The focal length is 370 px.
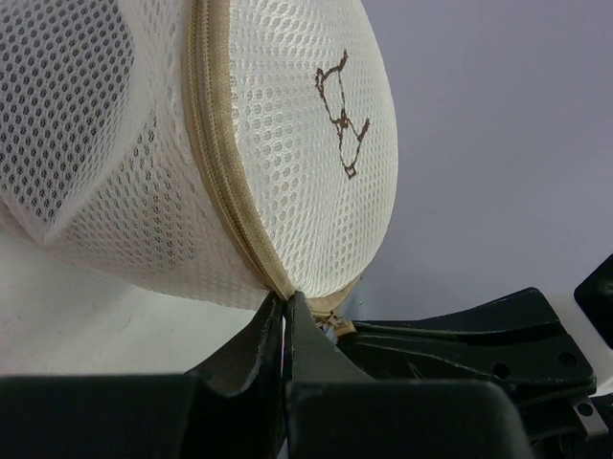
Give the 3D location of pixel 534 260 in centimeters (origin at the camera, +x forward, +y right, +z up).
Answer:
(58.9, 35.4, -4.5)

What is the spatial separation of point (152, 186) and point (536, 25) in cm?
50.6

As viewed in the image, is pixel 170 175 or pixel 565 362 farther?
pixel 565 362

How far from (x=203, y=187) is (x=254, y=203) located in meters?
0.016

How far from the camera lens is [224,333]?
1.211 feet

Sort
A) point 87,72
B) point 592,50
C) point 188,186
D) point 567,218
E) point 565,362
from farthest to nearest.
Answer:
point 567,218 > point 592,50 > point 565,362 > point 87,72 > point 188,186

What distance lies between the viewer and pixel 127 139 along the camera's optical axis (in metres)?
0.120

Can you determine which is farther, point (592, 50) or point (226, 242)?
point (592, 50)

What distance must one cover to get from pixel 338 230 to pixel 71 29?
0.129 meters

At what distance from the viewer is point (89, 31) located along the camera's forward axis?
0.137 metres

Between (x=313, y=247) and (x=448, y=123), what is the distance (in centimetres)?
45.9

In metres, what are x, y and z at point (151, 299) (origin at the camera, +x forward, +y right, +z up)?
(0.283, -0.123, -0.051)

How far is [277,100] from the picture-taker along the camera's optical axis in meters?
0.122

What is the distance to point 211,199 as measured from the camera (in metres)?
0.112

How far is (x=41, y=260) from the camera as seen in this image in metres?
0.210

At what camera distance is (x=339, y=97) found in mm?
154

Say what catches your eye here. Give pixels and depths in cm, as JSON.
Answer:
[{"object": "tan zipper", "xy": [217, 176], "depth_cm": 10.8}]

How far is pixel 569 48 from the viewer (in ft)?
1.438
